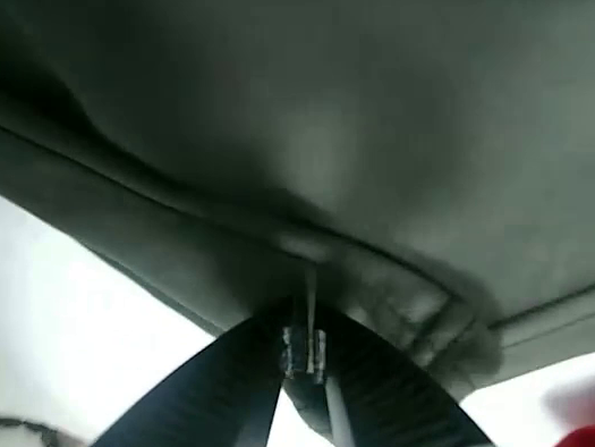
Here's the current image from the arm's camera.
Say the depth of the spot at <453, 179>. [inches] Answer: Around 4 inches.
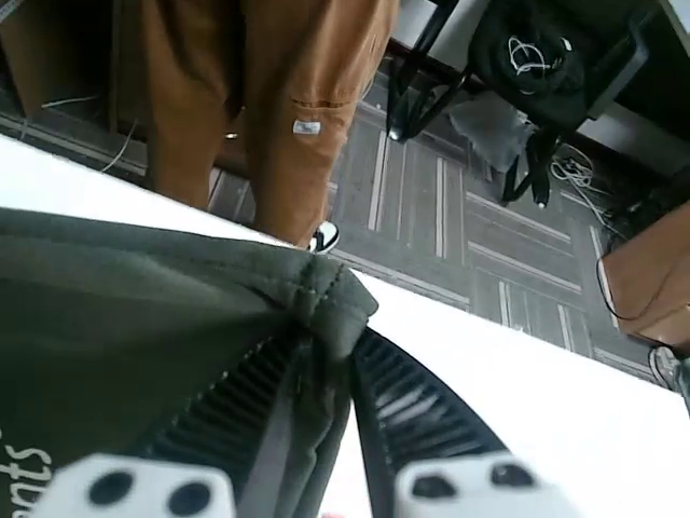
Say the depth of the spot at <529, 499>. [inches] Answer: Around 3 inches.
